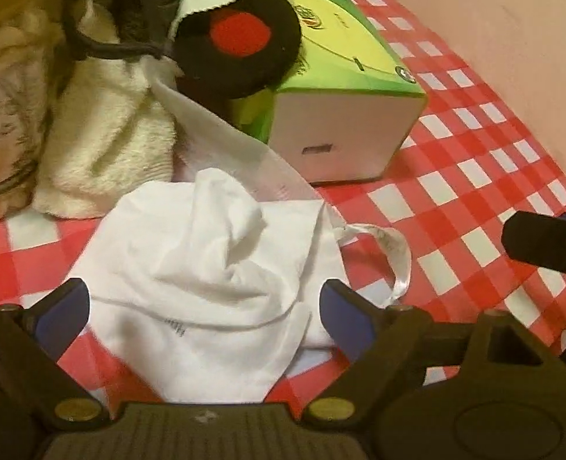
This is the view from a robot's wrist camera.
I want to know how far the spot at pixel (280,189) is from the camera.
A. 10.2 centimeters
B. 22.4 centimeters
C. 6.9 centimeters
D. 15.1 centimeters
B
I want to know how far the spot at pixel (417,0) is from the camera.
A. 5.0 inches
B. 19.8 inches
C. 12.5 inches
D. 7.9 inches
B
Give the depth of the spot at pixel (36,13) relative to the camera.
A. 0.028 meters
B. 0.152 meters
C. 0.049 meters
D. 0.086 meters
B
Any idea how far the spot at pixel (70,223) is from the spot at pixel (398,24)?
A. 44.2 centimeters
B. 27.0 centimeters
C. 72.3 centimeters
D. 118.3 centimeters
A
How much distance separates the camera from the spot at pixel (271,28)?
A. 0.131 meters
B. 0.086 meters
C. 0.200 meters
C
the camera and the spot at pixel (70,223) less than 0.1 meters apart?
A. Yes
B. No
B
